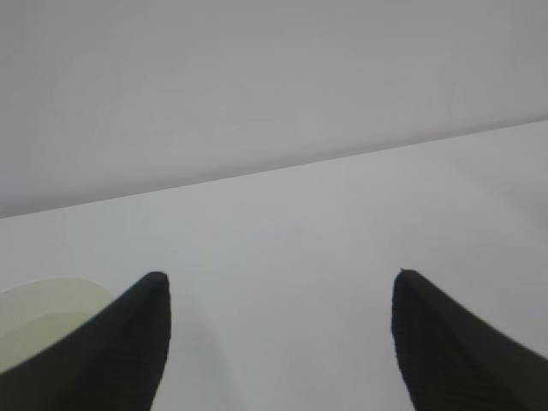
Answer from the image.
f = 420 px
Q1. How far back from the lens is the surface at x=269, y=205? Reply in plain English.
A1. The distance from the camera to the surface at x=269, y=205 is 428 mm.

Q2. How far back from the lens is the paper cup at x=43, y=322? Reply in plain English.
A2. The distance from the camera to the paper cup at x=43, y=322 is 206 mm.

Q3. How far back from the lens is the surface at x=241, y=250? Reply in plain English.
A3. The distance from the camera to the surface at x=241, y=250 is 364 mm.

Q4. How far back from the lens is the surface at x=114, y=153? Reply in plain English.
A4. The distance from the camera to the surface at x=114, y=153 is 431 mm.

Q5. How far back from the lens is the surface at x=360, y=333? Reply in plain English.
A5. The distance from the camera to the surface at x=360, y=333 is 292 mm.

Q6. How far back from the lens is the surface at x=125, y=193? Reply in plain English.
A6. The distance from the camera to the surface at x=125, y=193 is 459 mm.

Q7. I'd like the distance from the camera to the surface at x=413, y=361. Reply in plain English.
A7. The distance from the camera to the surface at x=413, y=361 is 97 mm.

